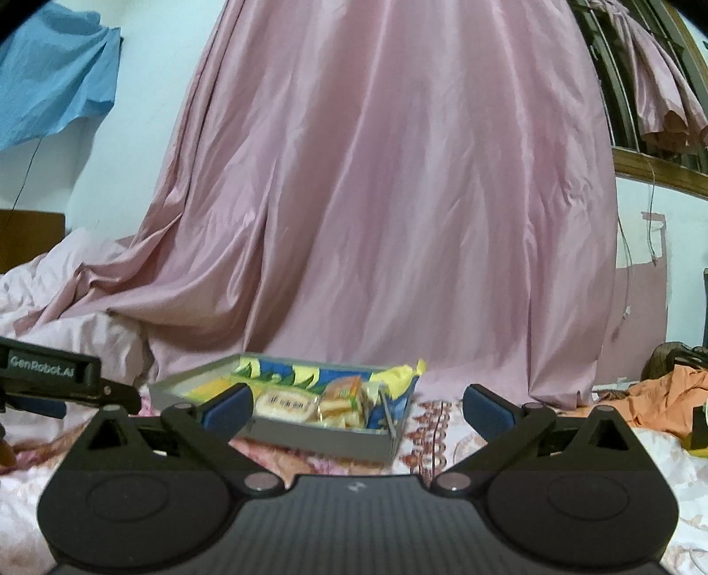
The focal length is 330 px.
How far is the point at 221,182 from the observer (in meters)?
0.66

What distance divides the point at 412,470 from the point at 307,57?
794mm

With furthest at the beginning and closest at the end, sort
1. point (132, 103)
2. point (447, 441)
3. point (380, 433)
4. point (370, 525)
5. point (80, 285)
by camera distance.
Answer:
point (132, 103)
point (80, 285)
point (447, 441)
point (380, 433)
point (370, 525)

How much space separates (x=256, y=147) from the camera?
2.174ft

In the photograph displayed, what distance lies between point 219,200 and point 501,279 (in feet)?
2.06

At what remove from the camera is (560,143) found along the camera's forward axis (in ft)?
1.75

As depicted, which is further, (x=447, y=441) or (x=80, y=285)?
(x=80, y=285)

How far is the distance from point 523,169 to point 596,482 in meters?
0.75

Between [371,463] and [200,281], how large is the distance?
1.404ft

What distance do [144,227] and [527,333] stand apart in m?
0.86

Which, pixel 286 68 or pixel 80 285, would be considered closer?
pixel 80 285

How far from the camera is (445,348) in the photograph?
25.78 inches

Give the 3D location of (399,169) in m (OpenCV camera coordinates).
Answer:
(0.080, -0.272, 0.606)

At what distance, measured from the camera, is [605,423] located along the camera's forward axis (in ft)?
0.22

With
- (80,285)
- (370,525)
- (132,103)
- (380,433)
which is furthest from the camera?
(132,103)

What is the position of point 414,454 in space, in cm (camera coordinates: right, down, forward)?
(6.2, 16.5, 33.8)

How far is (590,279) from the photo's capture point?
0.53 metres

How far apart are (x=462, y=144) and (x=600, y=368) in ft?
1.96

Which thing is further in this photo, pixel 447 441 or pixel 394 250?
pixel 394 250

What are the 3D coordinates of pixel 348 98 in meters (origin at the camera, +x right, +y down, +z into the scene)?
(-0.025, -0.473, 0.639)

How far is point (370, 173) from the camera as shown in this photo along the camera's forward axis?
665 millimetres

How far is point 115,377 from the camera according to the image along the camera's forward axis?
1.502 feet

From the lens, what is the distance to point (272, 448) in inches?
14.38
